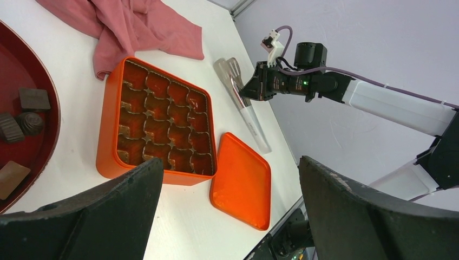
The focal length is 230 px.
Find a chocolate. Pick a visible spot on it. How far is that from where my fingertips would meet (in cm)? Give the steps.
Where the fingertips would meet: at (230, 160), depth ≈ 14.9 cm
Chocolate: at (30, 122), depth ≈ 26.8 cm
Ahead = object depth - fingertip depth = 26.8 - 14.9 = 11.9 cm
Right of the fingertips ≈ -23.3 cm
Down from the fingertips ≈ -2.9 cm
Straight-line distance = sqrt(ahead^2 + right^2 + down^2) = sqrt(11.9^2 + (-23.3)^2 + (-2.9)^2) = 26.3 cm
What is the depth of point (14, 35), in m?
0.285
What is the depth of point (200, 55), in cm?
59.7
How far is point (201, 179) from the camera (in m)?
0.395
